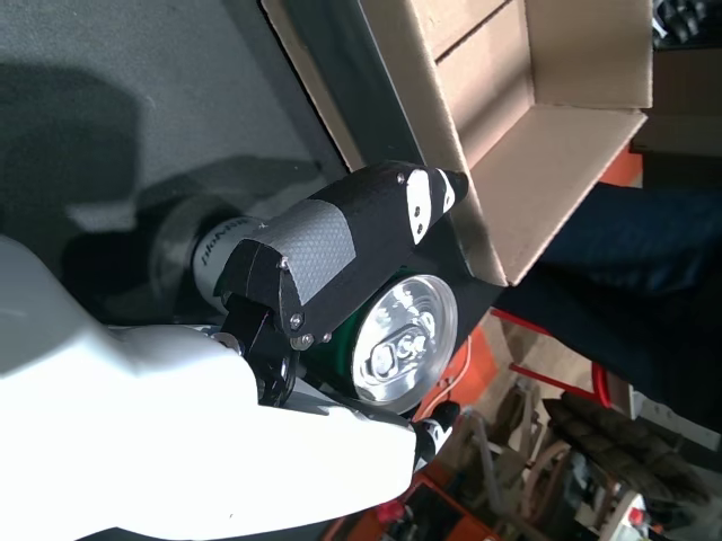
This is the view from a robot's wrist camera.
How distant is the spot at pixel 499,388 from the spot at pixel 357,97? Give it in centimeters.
about 247.8 cm
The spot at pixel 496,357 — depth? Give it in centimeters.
about 234.3 cm
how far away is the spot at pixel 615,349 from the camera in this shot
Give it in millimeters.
about 707 mm
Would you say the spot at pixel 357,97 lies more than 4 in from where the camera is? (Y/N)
Y
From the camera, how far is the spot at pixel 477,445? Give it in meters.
about 2.419 m
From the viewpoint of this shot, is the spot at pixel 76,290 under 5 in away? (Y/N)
N
